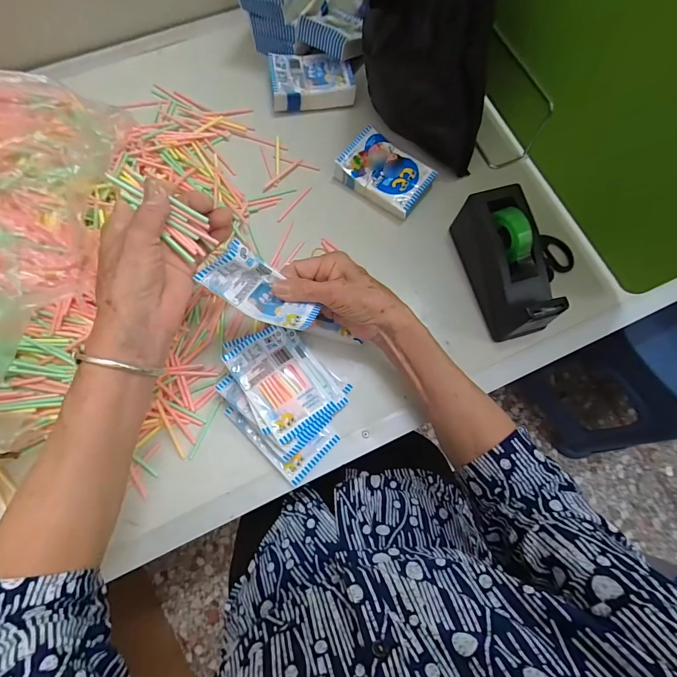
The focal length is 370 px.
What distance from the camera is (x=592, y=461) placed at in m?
1.034

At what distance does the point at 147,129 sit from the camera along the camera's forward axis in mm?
450

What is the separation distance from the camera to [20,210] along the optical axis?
378 millimetres

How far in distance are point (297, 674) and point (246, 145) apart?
0.534 metres

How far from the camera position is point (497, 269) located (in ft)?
1.257

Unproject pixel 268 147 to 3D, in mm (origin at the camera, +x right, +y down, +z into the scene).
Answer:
(-91, -247, 482)

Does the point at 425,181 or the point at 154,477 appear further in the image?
the point at 425,181

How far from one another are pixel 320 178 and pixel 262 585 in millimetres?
465

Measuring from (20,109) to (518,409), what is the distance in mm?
1156

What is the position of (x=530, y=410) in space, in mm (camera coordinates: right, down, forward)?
(535, 199, 1037)

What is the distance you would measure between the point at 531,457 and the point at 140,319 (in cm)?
33.6

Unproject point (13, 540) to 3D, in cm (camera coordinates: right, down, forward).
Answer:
(-20.6, 12.8, 23.6)

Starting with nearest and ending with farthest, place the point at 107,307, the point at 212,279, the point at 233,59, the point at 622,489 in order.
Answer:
the point at 107,307 → the point at 212,279 → the point at 233,59 → the point at 622,489

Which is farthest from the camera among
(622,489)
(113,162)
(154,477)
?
(622,489)

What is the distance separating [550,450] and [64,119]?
4.005ft

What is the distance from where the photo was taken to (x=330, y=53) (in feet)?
1.606

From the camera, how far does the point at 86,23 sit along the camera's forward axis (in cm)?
61.0

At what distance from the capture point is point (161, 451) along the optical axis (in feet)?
1.232

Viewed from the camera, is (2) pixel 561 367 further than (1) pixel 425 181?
Yes

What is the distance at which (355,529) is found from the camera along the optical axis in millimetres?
377

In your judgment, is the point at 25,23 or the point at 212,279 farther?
the point at 25,23

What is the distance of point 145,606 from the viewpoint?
2.910 ft

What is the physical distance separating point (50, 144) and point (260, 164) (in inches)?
8.55
